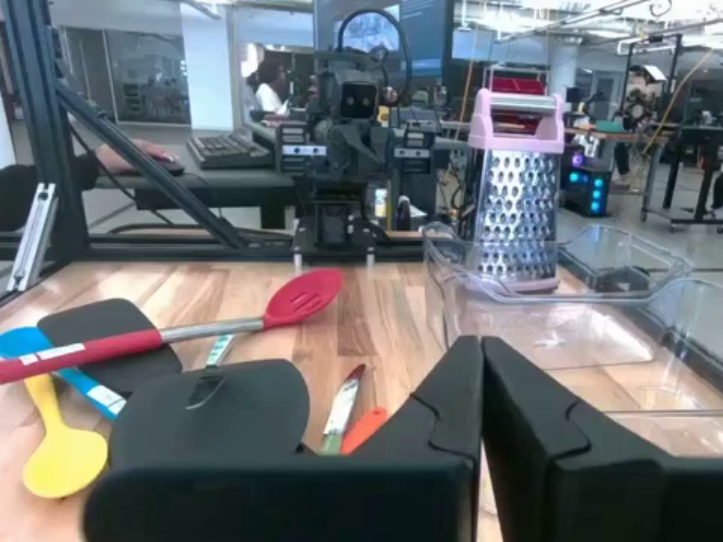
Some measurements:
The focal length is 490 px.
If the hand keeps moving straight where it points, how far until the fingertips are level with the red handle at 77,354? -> Still 236 mm.
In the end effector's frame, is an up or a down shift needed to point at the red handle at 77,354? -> It's down.
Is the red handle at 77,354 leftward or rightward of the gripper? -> Pretty sure it's left.
